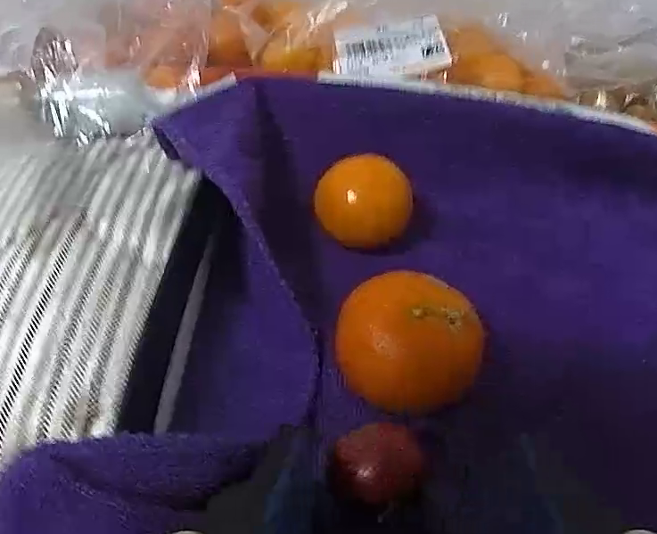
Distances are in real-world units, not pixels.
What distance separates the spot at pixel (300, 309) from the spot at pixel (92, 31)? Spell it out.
Eighteen centimetres.
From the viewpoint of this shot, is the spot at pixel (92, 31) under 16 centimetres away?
No.
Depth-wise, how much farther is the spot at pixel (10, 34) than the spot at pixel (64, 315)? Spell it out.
Five centimetres.
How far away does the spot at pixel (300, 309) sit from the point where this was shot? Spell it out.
Sixteen centimetres.
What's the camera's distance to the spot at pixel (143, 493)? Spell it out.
Ten centimetres.
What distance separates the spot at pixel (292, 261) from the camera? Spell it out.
Eighteen centimetres.
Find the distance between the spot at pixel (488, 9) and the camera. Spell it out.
Twenty-seven centimetres.
